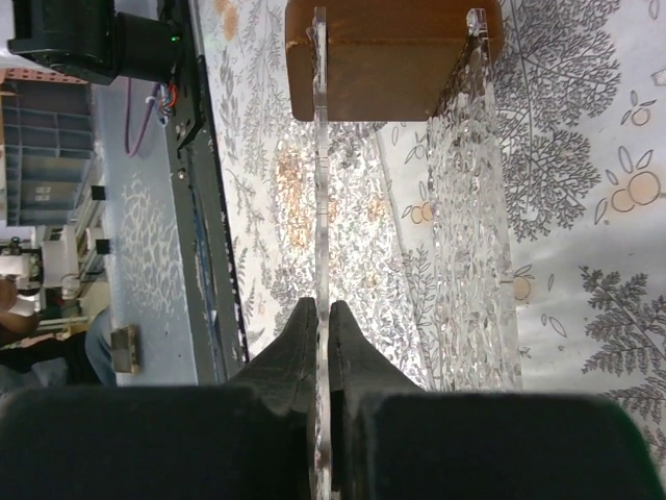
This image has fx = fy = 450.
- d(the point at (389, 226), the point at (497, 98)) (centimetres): 8.7
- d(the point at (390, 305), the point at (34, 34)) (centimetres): 39.9
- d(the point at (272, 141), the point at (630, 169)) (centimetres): 25.3
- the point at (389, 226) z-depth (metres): 0.253
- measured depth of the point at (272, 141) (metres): 0.352
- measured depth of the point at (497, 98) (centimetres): 19.8
